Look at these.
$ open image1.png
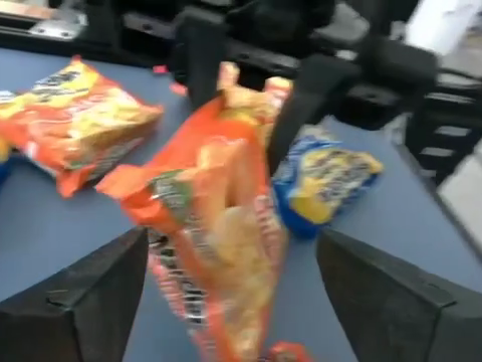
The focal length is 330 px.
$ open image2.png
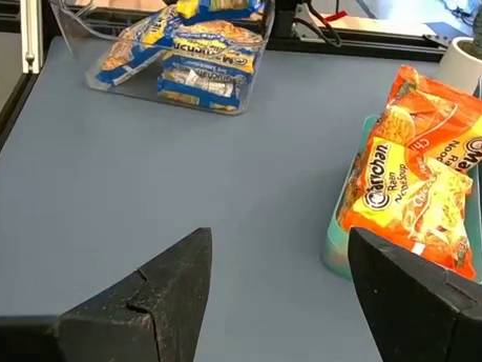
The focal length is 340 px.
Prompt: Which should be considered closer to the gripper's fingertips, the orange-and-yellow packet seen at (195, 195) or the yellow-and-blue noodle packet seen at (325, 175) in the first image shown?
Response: orange-and-yellow packet

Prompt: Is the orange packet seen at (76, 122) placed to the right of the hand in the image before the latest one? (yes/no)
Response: No

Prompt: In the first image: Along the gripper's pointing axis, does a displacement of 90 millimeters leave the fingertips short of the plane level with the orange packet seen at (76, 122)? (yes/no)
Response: Yes

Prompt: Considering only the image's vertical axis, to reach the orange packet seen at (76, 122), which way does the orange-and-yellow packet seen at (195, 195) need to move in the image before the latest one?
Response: up

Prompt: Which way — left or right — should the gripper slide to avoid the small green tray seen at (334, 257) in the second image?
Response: left

